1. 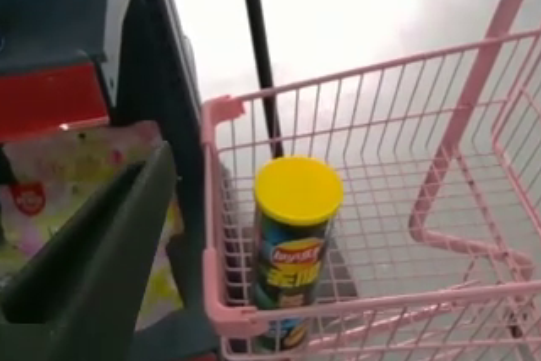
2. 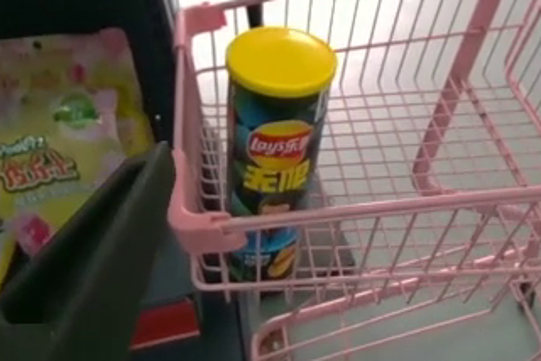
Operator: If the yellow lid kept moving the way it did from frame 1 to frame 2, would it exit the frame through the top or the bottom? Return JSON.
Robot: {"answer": "the top"}
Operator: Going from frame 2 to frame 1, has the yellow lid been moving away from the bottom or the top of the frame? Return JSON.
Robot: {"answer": "the top"}
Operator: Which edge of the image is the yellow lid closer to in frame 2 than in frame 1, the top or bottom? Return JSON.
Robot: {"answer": "top"}
